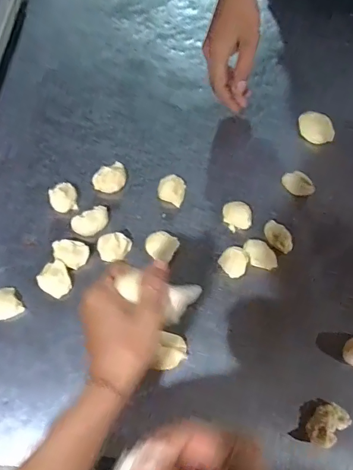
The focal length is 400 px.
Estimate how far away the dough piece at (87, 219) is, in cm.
58.9
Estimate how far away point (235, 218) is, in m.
0.600
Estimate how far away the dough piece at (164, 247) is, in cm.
59.1
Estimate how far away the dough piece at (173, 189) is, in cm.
61.4
